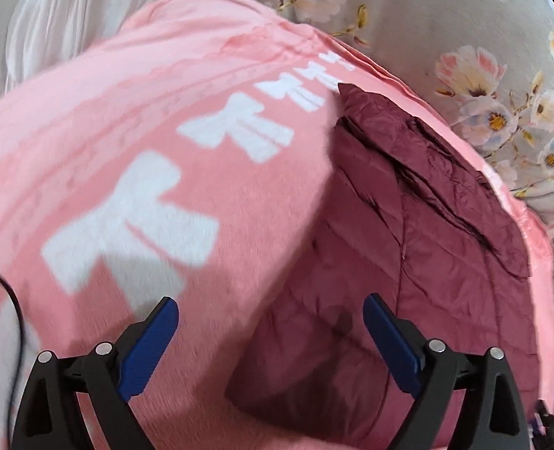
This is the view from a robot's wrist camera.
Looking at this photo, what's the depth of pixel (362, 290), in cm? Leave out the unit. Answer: 14.7
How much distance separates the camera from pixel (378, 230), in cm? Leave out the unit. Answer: 19.0
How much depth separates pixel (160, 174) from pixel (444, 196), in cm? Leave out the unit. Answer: 11.0
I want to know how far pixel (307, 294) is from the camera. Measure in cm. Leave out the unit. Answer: 13.3
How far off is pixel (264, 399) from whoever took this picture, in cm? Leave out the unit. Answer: 9.3
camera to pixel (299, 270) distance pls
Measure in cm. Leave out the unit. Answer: 14.2
